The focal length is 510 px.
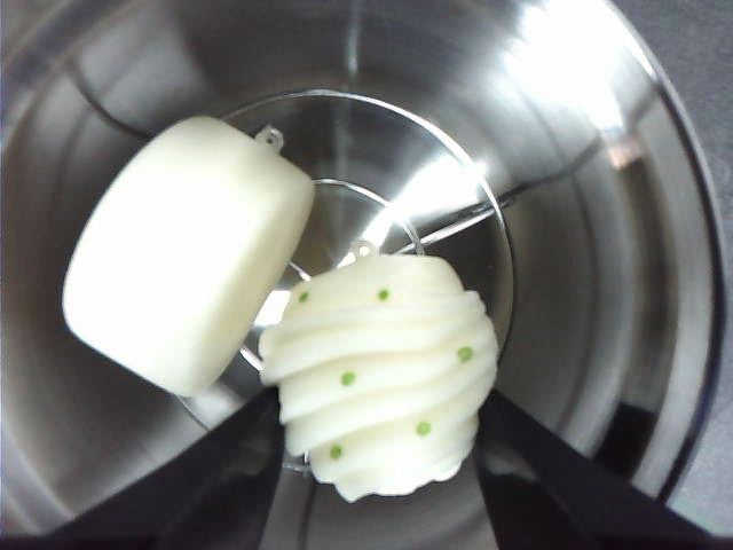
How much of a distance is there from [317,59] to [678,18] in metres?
0.17

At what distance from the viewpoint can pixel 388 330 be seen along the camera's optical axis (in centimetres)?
9.7

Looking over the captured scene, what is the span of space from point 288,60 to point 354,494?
0.359 feet

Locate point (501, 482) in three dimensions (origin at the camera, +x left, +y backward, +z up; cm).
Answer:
(-2.4, -9.8, -4.0)

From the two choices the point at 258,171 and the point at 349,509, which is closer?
the point at 258,171

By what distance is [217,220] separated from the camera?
0.10 metres

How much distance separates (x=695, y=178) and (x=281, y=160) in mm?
82

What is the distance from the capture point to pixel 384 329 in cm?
9.7

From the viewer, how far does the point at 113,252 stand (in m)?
0.10

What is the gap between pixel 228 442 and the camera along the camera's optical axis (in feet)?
0.30

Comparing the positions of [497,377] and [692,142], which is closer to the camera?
[692,142]

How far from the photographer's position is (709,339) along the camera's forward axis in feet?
0.32

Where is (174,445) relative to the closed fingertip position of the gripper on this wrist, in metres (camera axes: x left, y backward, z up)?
(0.054, -0.013, -0.016)

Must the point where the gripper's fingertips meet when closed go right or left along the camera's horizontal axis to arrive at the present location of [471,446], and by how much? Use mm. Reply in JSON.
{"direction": "right", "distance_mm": 18}

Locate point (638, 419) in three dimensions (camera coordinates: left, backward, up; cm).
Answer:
(-5.4, -10.7, -3.0)

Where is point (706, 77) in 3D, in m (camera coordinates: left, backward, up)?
(-0.141, -0.221, 0.084)

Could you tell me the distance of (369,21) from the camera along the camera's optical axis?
0.13 m

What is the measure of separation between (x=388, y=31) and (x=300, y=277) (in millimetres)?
75

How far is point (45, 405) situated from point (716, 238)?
14.0 centimetres

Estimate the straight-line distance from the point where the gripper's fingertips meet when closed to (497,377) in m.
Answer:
0.04

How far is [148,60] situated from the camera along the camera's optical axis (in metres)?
0.12

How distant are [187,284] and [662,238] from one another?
94 mm

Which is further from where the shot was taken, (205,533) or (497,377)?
(497,377)

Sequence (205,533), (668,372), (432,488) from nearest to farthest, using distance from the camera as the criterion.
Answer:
(205,533)
(668,372)
(432,488)

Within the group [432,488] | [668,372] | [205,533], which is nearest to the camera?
[205,533]

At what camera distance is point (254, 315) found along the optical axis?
119 mm

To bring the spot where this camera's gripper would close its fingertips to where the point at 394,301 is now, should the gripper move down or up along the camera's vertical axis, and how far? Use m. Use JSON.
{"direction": "up", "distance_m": 0.024}
